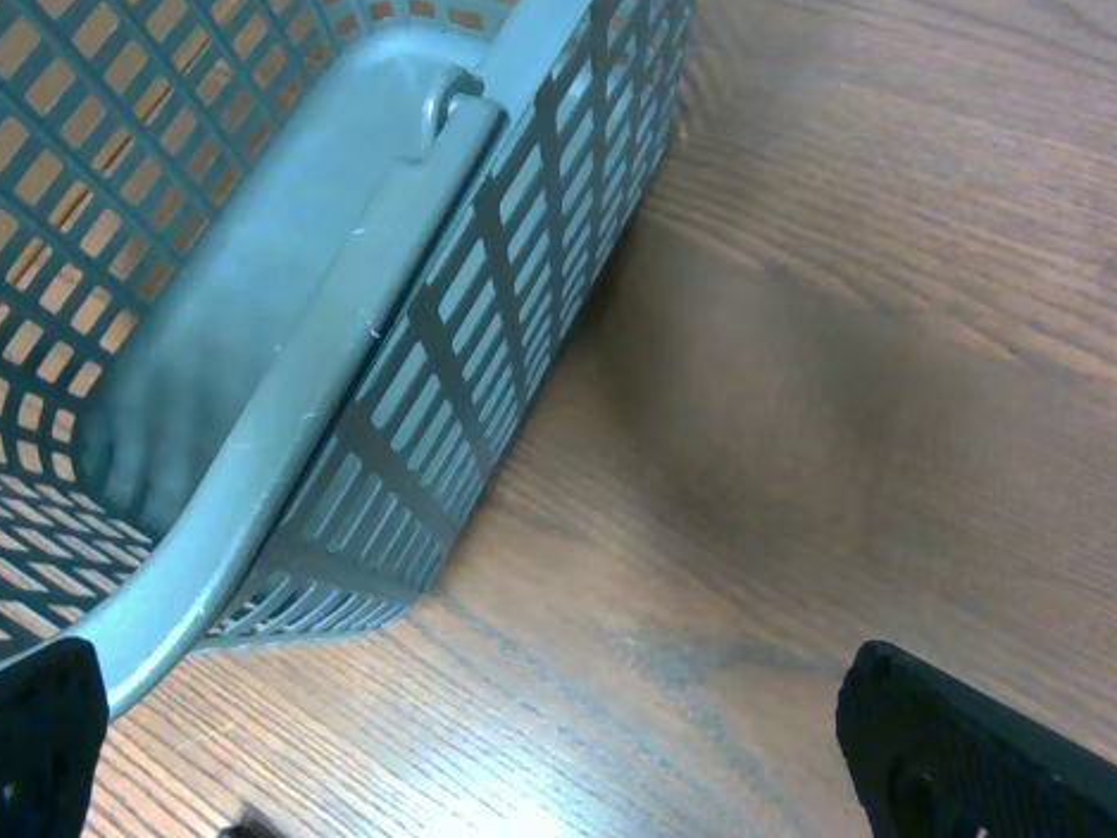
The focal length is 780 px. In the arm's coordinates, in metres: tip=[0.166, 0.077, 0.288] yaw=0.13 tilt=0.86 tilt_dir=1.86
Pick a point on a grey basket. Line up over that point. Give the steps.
Grey basket: at (155, 239)
Where the gripper would land: (575, 719)
Error right in the picture ≈ -0.225 m
Error up in the picture ≈ 0.252 m
Picture right, in the arm's axes = (cos(yaw), sin(yaw)) = (cos(0.13), sin(0.13)) = (0.992, 0.130)
Picture up, in the arm's axes = (-sin(yaw), cos(yaw)) = (-0.130, 0.992)
Move = error right * picture right + error up * picture up = -0.225 * (0.992, 0.130) + 0.252 * (-0.130, 0.992) = (-0.256, 0.221) m
New position = tip + move = (0.166, 0.077) + (-0.256, 0.221) = (-0.090, 0.298) m
Length of the move = sqrt((-0.256)^2 + 0.221^2) = 0.338 m
Already lined up (within 0.02 m)? 0.338 >= 0.02, so no
